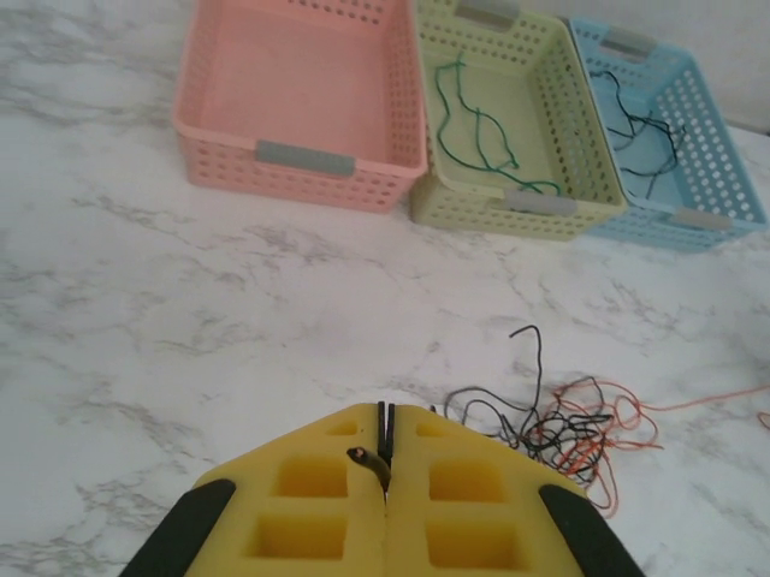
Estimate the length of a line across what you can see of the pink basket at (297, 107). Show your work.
Actual span ≈ 21.7 cm
Edges: (175, 105), (421, 105)
Apparent span = 421 - 175 = 246 px
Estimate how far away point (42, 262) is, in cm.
36.2
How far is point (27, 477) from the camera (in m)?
0.304
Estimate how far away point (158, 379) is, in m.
0.352
